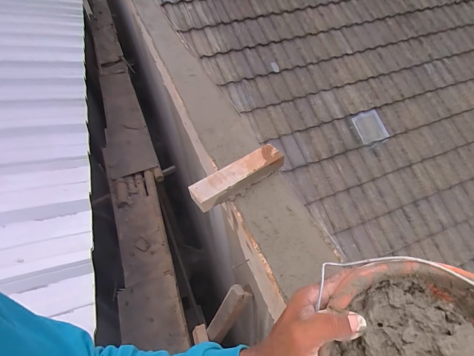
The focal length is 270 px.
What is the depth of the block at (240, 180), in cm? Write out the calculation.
Opposite edges: (193, 201), (281, 153)
Physical size ≈ 23.3 cm
Size in the image = √((281 − 193)² + (201 − 153)²) = 100 px
Depth = focal length × physical size / size in the image = 270 × 23.3 / 100 = 62.9 cm
